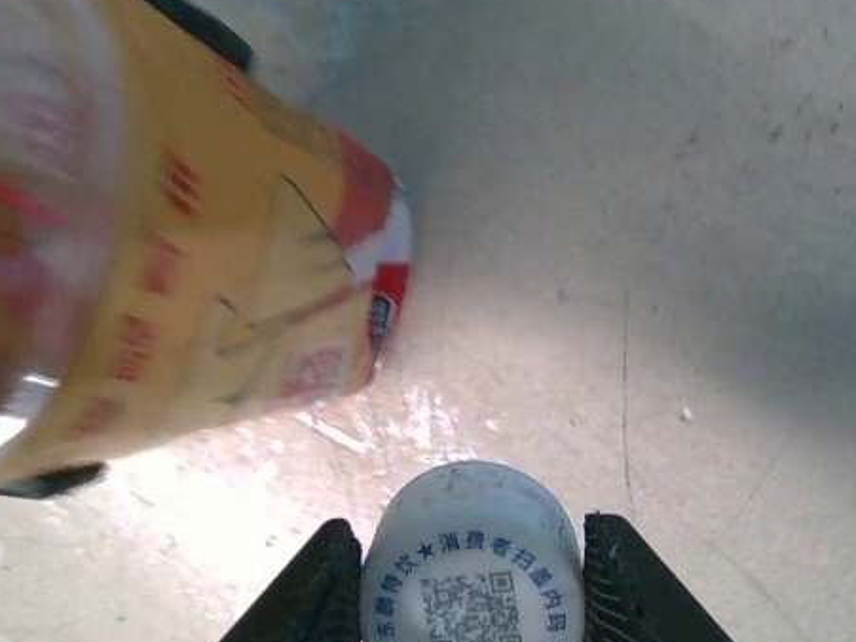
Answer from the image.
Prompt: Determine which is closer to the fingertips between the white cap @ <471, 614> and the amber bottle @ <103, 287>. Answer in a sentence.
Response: In the comparison of the white cap @ <471, 614> and the amber bottle @ <103, 287>, the gripper's nearest is the white cap.

